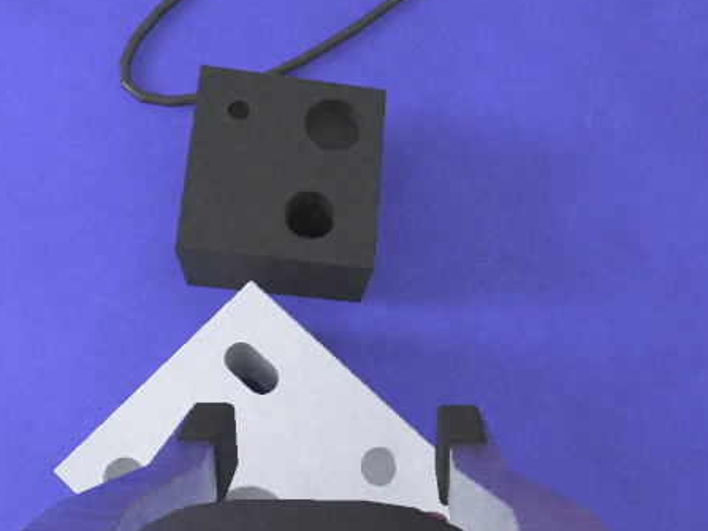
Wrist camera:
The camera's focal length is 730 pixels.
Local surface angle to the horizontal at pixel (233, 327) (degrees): 0
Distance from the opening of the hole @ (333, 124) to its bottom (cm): 0.7
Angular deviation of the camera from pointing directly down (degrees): 21
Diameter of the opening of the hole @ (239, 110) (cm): 0.7
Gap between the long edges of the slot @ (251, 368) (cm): 0.9
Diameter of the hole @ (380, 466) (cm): 1.1
